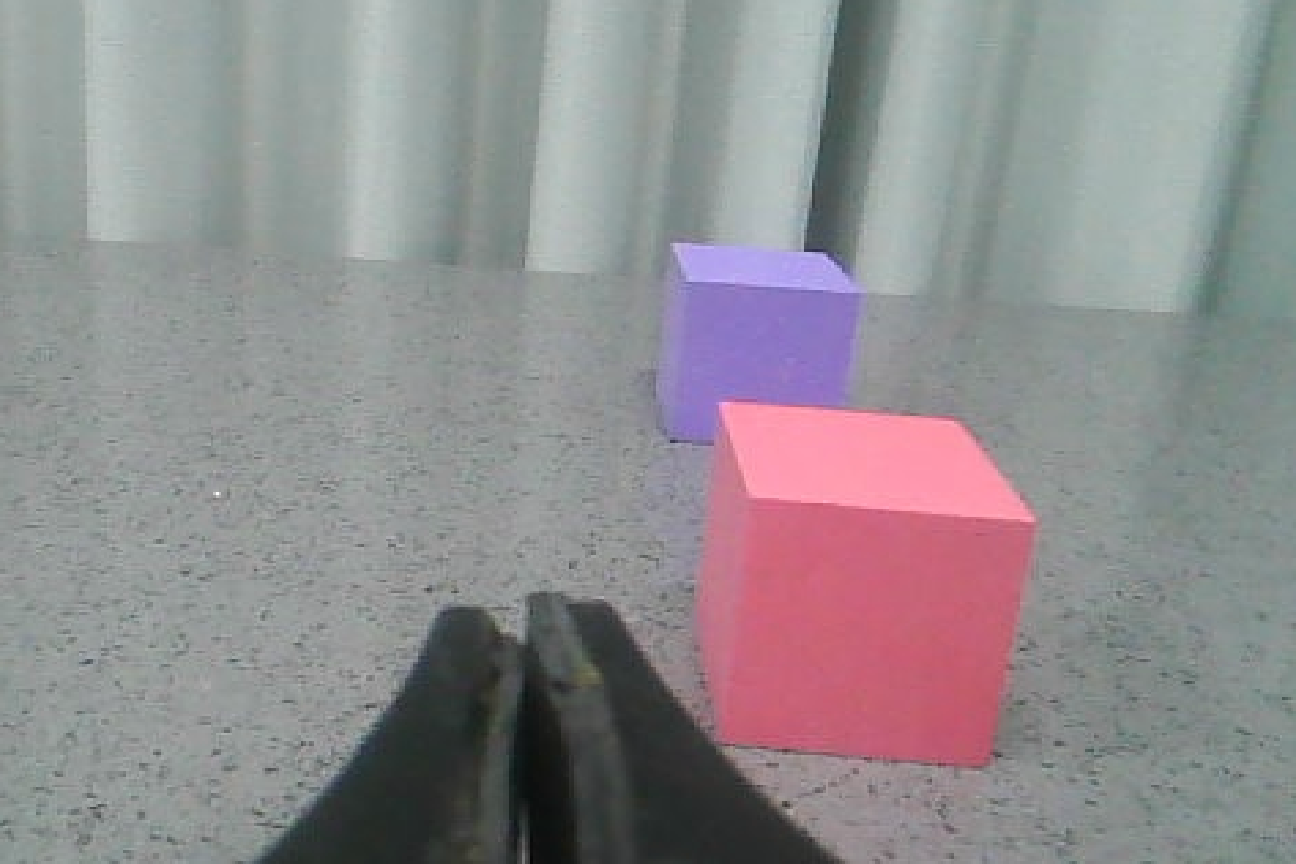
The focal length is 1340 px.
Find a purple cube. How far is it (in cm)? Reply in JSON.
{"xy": [756, 318], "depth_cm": 46.5}
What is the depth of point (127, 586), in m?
0.35
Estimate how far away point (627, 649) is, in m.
0.11
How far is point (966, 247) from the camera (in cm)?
73.9
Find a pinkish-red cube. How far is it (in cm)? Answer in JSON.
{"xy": [865, 531], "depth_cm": 28.1}
